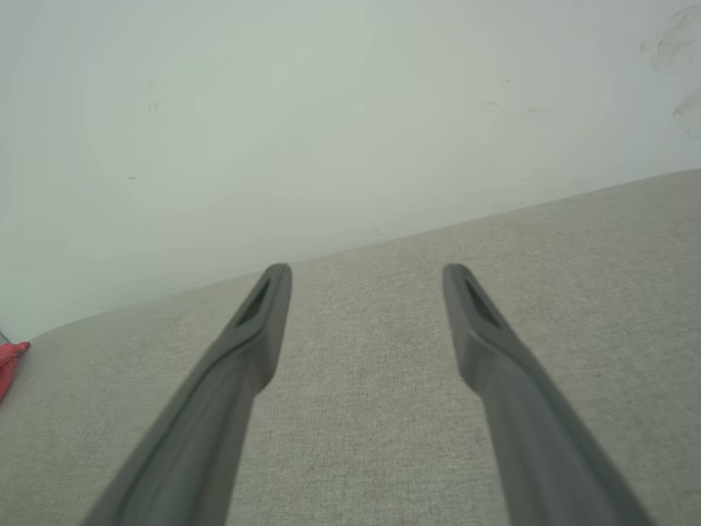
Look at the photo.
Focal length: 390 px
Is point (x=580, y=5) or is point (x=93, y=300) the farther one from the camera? point (x=93, y=300)
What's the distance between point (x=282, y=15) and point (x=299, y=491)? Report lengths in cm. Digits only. 56.1
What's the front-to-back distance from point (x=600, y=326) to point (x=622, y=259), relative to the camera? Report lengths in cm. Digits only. 4.9
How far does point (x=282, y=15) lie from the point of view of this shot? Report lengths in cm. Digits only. 51.8
